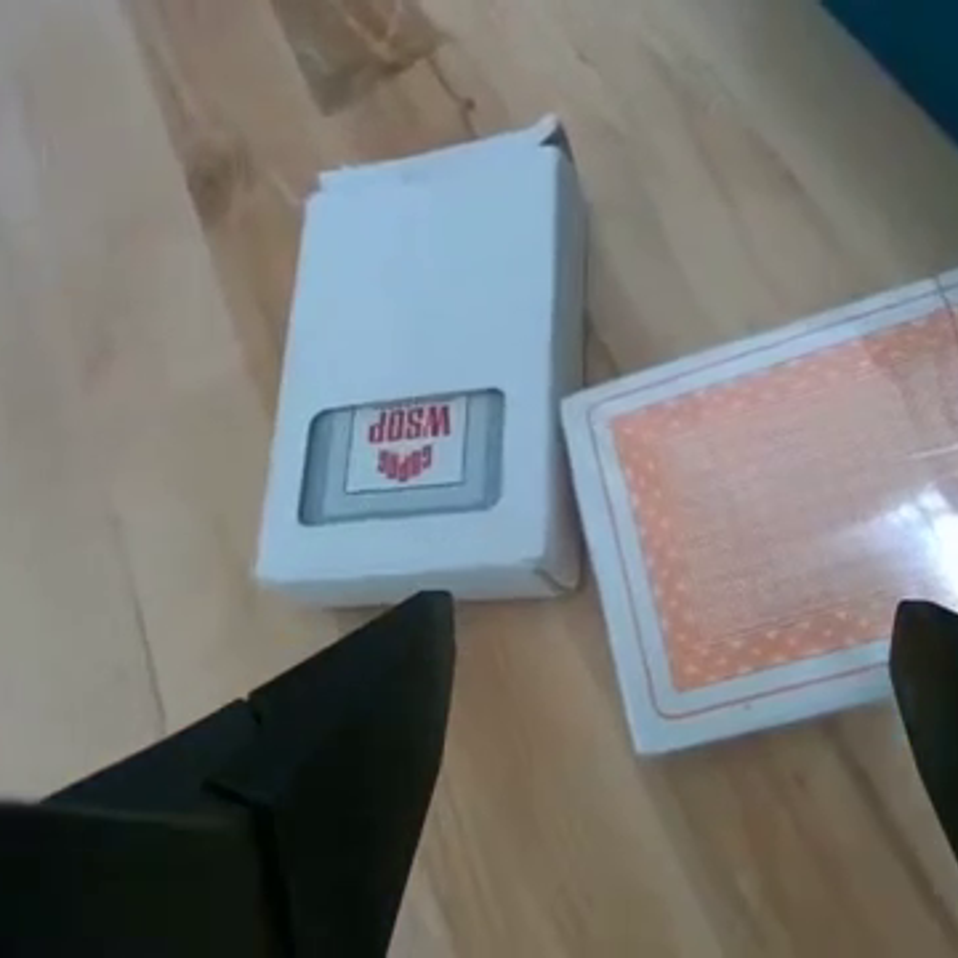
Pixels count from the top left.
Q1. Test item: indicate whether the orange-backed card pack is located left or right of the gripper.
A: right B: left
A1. A

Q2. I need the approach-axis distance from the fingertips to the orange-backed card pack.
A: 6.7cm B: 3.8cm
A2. B

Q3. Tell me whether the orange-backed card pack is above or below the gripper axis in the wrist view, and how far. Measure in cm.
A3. Up 1.1cm

